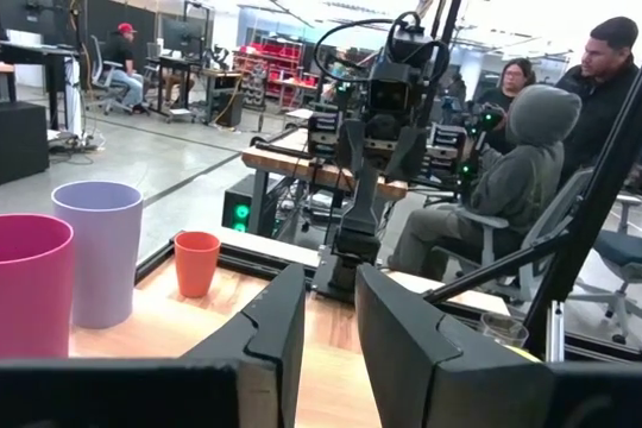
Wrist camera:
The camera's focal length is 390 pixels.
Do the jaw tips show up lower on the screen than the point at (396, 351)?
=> no
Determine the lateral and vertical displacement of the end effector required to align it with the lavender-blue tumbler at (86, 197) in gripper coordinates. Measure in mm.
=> 220 millimeters to the left and 54 millimeters down
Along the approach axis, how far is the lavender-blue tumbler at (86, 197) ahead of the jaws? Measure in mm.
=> roughly 258 millimeters
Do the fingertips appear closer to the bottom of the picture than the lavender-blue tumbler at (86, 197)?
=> yes
